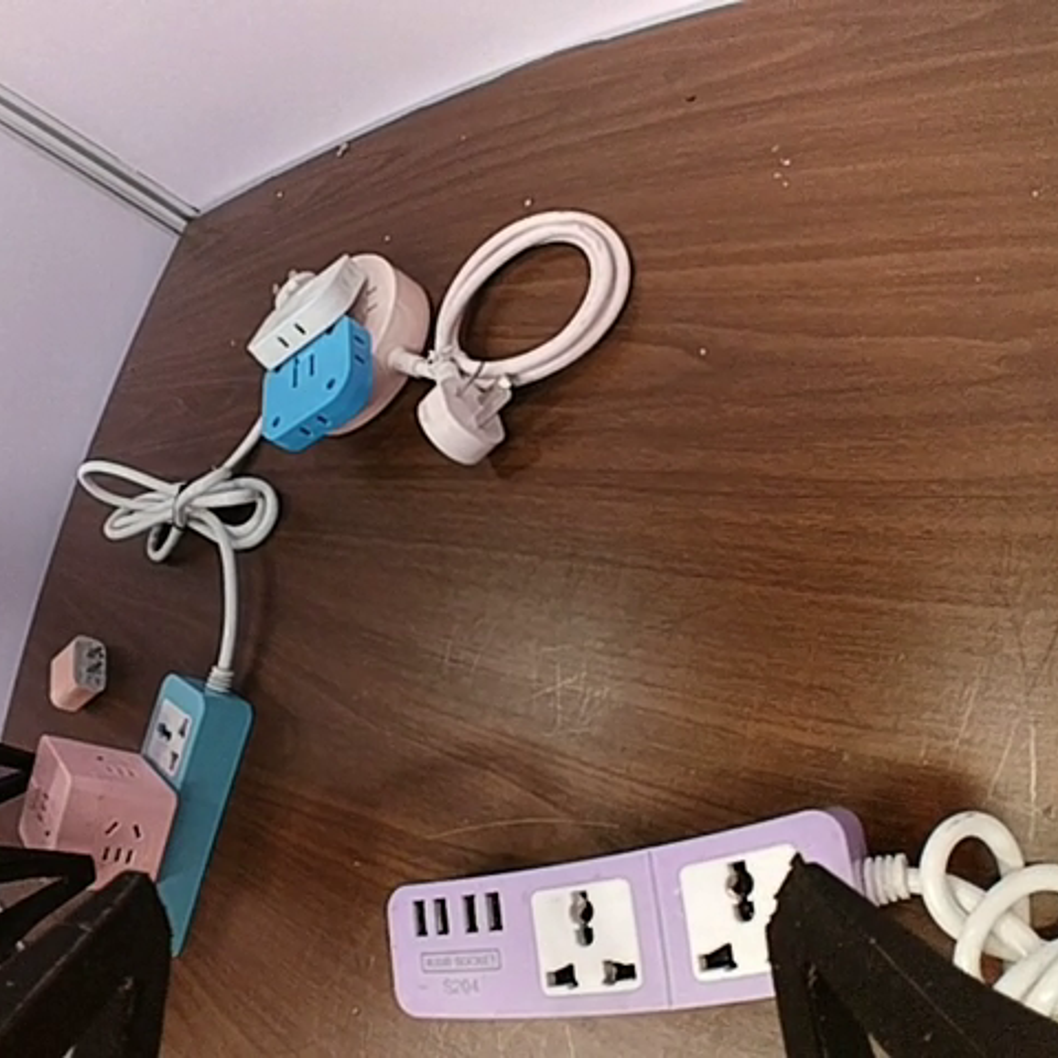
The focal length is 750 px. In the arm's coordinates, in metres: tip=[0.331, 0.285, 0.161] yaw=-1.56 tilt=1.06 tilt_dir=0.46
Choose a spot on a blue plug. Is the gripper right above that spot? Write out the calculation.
Blue plug: at (318, 391)
Spot straight below the gripper: (748, 887)
Offset right in the image ≈ -0.160 m
Offset up in the image ≈ 0.228 m
Image right, in the arm's axes = (cos(yaw), sin(yaw)) = (cos(-1.56), sin(-1.56)) = (0.011, -1.000)
Image up, in the arm's axes = (-sin(yaw), cos(yaw)) = (1.000, 0.011)
Move = offset right × image right + offset up × image up = -0.160 × (0.011, -1.000) + 0.228 × (1.000, 0.011) = (0.226, 0.163) m
Goal = tip + move = (0.331, 0.285) + (0.226, 0.163) = (0.557, 0.448) m
Length of the move = √(0.226² + 0.163²) = 0.279 m
Lined up (within 0.02 m)? 0.279 ≥ 0.02, so no
